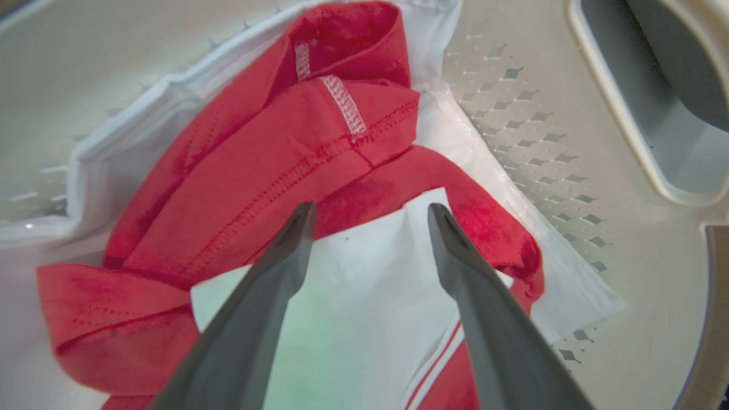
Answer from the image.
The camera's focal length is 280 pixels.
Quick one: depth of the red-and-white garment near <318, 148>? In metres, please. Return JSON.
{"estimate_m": 0.100}

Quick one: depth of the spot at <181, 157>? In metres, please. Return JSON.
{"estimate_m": 0.099}

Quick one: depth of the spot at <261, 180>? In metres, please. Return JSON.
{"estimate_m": 0.101}

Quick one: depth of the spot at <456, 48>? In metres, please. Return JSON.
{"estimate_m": 0.133}

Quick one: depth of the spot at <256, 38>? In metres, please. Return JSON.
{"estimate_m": 0.094}

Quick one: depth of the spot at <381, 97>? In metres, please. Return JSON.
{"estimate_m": 0.107}

